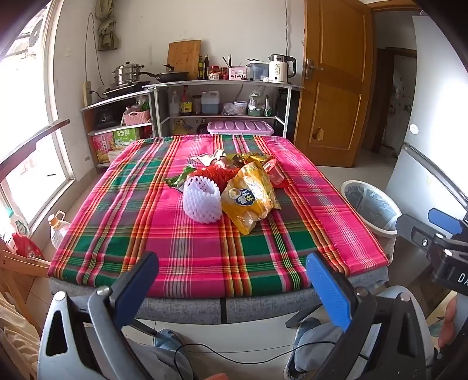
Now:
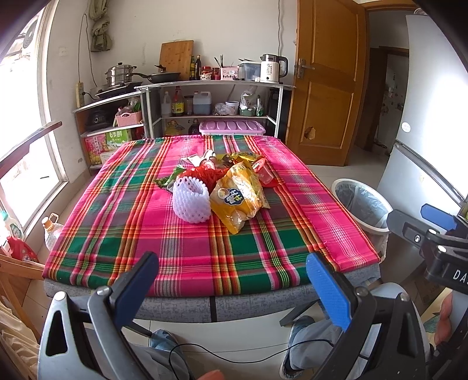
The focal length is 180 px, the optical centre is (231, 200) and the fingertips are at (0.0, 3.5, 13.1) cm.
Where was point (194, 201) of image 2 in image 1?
[205, 201]
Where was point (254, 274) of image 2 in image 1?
[266, 276]
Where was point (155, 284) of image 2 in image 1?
[165, 285]
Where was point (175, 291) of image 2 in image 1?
[185, 292]
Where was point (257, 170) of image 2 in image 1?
[268, 170]
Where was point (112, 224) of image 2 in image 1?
[120, 223]
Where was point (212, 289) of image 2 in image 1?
[223, 291]
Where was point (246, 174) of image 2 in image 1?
[257, 174]
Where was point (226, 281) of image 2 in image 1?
[237, 283]
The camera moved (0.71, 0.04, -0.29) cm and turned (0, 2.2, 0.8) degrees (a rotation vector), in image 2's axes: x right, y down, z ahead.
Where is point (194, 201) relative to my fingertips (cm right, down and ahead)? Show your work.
Same point in image 1: (205, 201)
Lens distortion: small
With the camera's turn undone = (205, 201) rotated by (0, -2.2, -0.8) degrees = (198, 201)
Parallax in x = 198 − 194 = 4 px, too small to triangulate
Depth ≈ 26.1 cm
Right of the camera = (x − centre x) × depth / focal length = (194 − 231) × 26.1 / 180 = -5.4 cm
Down from the camera = (y − centre y) × depth / focal length = (201 − 200) × 26.1 / 180 = 0.1 cm
Offset = (right, down, depth) − fingertips = (-5.4, 0.1, 26.1) − (0.0, 3.5, 13.1) = (-5.4, -3.4, 13.0) cm
If I closed now, would that point be between the fingertips? no
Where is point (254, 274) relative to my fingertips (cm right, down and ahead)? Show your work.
Same point in image 1: (266, 276)
Lens distortion: small
With the camera's turn undone = (266, 276) rotated by (0, -2.2, -0.8) degrees = (260, 275)
Parallax in x = 260 − 254 = 6 px, too small to triangulate
Depth ≈ 20.7 cm
Right of the camera ≈ 2.9 cm
Down from the camera ≈ 9.1 cm
Offset = (right, down, depth) − fingertips = (2.9, 9.1, 20.7) − (0.0, 3.5, 13.1) = (2.9, 5.6, 7.6) cm
If I closed now, would that point be between the fingertips? no
